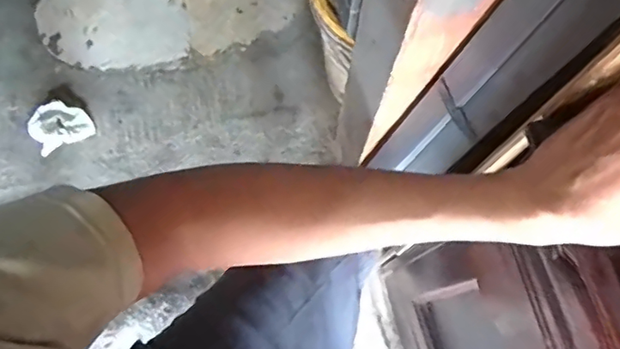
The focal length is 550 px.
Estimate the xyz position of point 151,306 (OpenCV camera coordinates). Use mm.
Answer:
(-323, 269, 1125)

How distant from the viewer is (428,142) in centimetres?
75.4

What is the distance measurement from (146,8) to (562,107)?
3.736 ft

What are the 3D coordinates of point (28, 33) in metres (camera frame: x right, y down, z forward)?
(-0.655, -0.327, 1.284)

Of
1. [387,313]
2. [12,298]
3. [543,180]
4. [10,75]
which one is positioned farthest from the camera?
[10,75]

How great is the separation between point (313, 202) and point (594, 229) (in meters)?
0.190

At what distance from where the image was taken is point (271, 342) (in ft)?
2.075

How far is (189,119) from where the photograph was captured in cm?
126.9

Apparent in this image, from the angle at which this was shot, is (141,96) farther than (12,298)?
Yes

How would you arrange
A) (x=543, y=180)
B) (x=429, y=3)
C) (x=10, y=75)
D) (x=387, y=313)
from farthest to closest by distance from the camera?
(x=10, y=75) → (x=387, y=313) → (x=429, y=3) → (x=543, y=180)

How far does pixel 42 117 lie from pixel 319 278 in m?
0.862

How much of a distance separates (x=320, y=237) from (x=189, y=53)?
101.8 centimetres

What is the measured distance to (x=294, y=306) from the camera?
650mm

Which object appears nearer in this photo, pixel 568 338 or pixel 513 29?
pixel 568 338

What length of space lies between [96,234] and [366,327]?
3.085 ft

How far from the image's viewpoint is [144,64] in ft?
4.262

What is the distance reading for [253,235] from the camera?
0.387 metres

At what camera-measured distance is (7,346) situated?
286 mm

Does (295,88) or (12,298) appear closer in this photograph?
(12,298)

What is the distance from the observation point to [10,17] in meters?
1.359

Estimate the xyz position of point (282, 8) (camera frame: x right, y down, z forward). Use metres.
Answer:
(-0.068, -0.407, 1.349)

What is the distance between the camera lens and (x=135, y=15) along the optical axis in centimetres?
131.5

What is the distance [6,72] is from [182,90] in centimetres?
40.4
